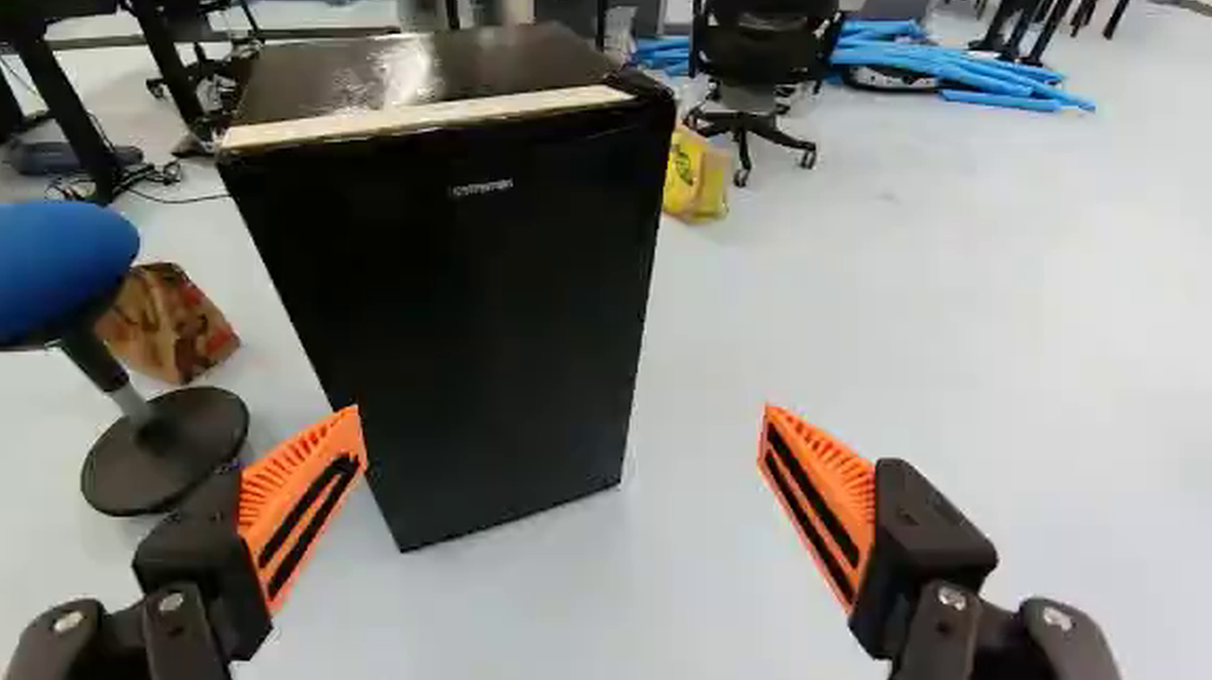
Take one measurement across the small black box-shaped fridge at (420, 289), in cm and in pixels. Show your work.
Physical size ≈ 43.9 cm
Endpoints: (282, 304), (653, 264)
Apparent size = √((653 - 282)² + (304 - 264)²) = 373 px
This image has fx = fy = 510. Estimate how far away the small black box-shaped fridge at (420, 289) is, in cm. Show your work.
Depth = focal length × physical size / apparent size = 510 × 43.9 / 373 = 60.0 cm
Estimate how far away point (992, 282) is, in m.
1.527
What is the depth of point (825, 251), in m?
1.648
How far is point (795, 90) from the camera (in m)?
2.510
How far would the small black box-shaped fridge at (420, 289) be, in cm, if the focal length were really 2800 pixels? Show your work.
Depth = focal length × physical size / apparent size = 2800 × 43.9 / 373 = 329.5 cm
